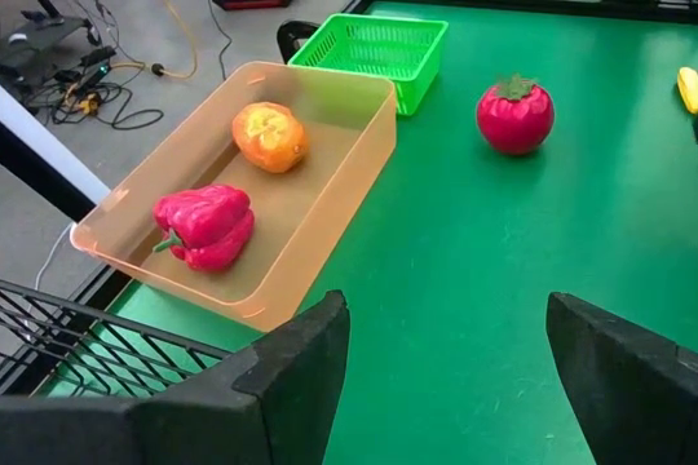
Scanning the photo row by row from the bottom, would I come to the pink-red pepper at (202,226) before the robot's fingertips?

No.

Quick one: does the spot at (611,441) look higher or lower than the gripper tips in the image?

In the image, the spot at (611,441) appears lower than the gripper tips.

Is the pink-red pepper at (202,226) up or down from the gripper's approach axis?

In the gripper frame, pointing straight at the pink-red pepper at (202,226) requires the gripper to move down.

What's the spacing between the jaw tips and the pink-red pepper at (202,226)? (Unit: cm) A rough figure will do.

From the end effector fingertips to the pink-red pepper at (202,226) it is 28 centimeters.

